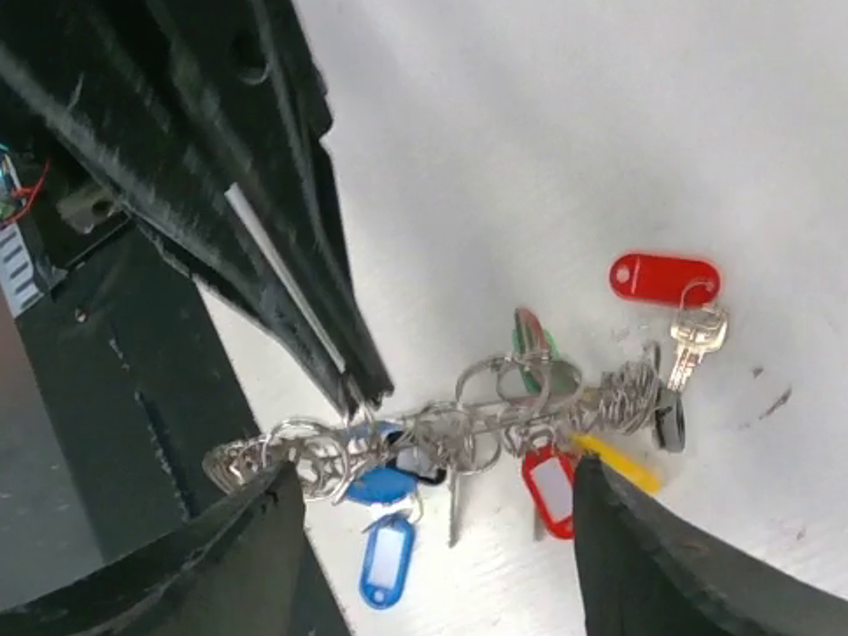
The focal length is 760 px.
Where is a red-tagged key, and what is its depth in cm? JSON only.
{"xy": [671, 281], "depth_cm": 34.0}
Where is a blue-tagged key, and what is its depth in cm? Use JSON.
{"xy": [393, 531], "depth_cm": 37.7}
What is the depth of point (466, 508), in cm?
36.9
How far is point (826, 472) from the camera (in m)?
0.32
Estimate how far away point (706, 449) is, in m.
0.33
